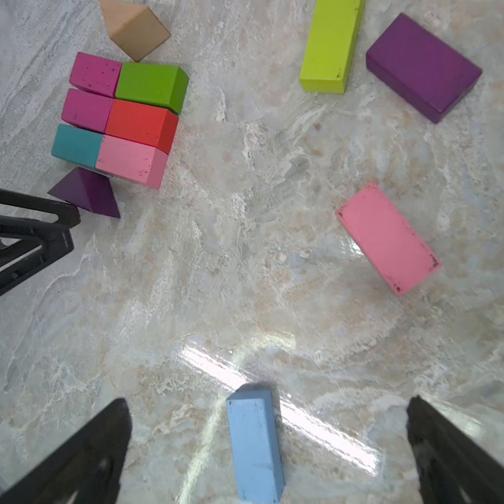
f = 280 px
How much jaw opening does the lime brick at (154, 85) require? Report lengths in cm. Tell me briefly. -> Probably around 3.0 cm.
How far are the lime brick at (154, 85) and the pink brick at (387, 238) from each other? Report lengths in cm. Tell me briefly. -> roughly 21.2 cm
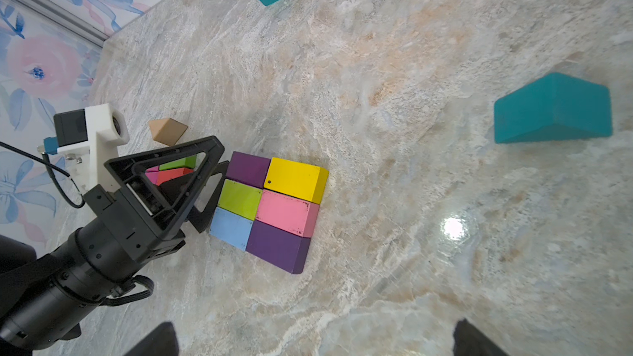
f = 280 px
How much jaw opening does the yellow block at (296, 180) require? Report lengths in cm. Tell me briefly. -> Probably around 3.0 cm.
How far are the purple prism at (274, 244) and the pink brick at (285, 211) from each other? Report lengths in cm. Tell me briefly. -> roughly 2.9 cm
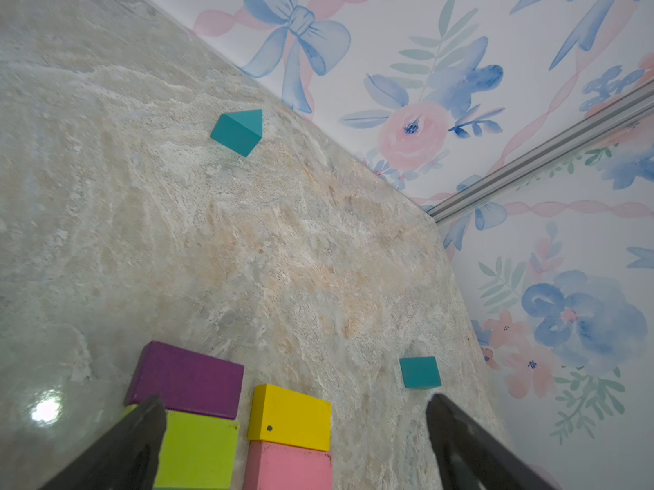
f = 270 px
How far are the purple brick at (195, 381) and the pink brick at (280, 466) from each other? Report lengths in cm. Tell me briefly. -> roughly 7.2 cm
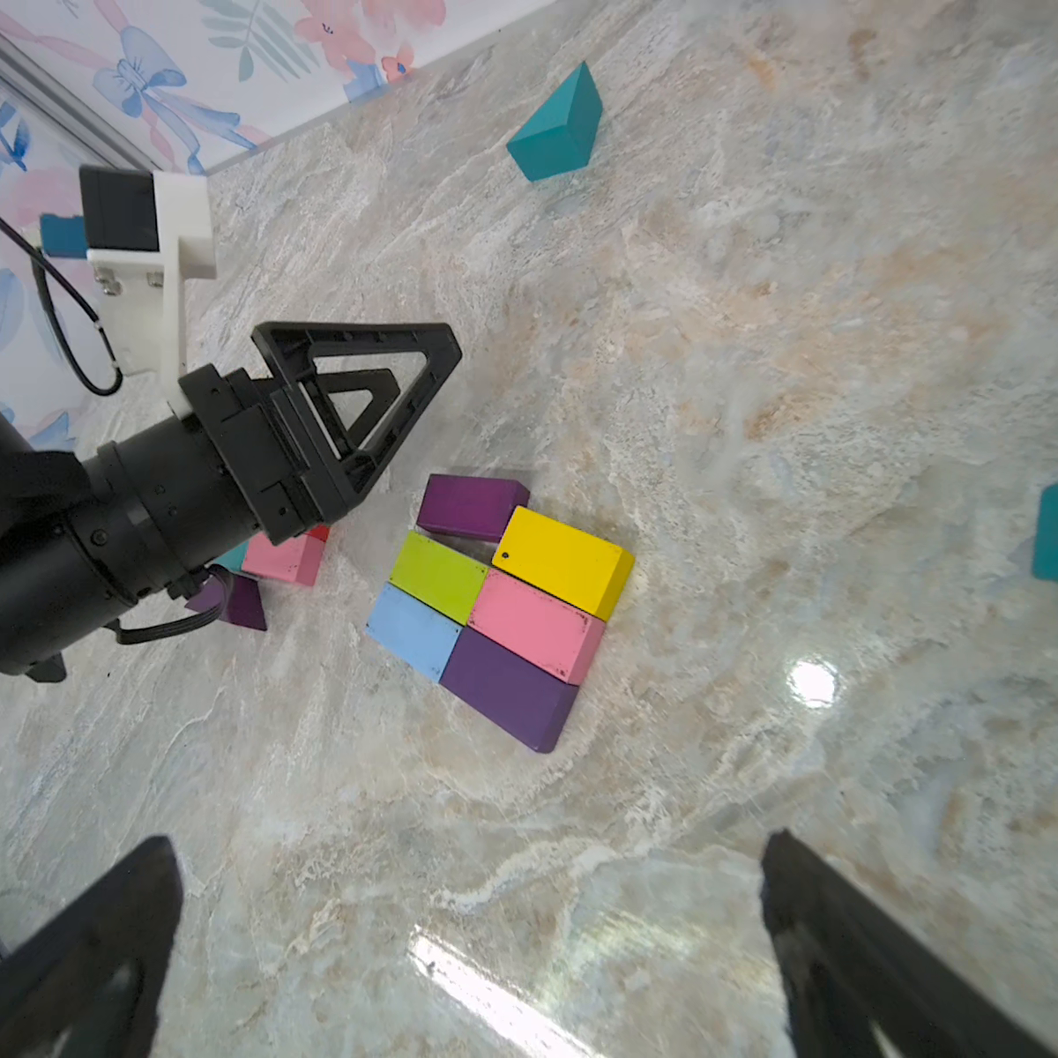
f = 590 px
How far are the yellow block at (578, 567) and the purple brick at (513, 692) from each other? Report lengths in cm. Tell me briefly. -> roughly 6.0 cm
